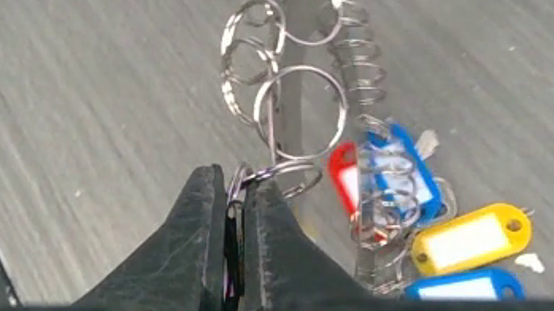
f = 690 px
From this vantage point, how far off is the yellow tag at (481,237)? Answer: The depth is 27.8 centimetres.
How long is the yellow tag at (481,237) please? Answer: It measures roughly 4.9 centimetres.
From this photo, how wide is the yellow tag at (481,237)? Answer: Just about 2.1 centimetres.
